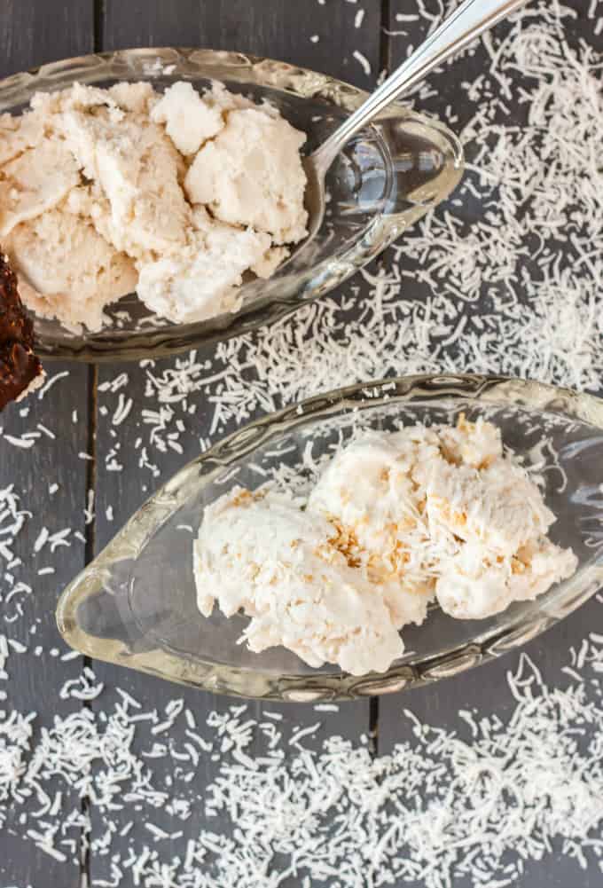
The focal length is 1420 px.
### Estimate the camera's range to the scoop of ice cream at 290,584. Tell me briefly.
That's 16.2 inches.

### Can you estimate how long the creamy dessert at 380,546 is? Tell me briefly.
It's 4.1 inches long.

### How much does the scoop of ice cream at 290,584 measure along its longest side? Tell me briefly.
It comes to about 2.8 inches.

### Please report the distance between the lens and the creamy dessert at 380,546. Tell me briefly.
Depth: 16.4 inches.

